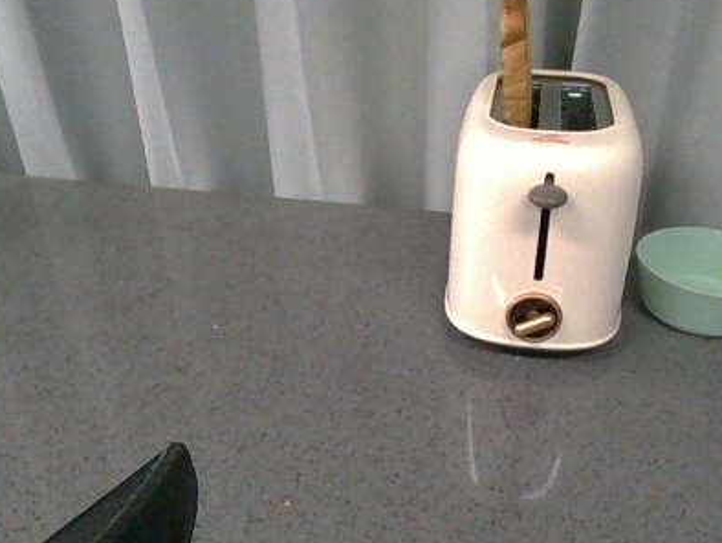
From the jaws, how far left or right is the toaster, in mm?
Right 75 mm.
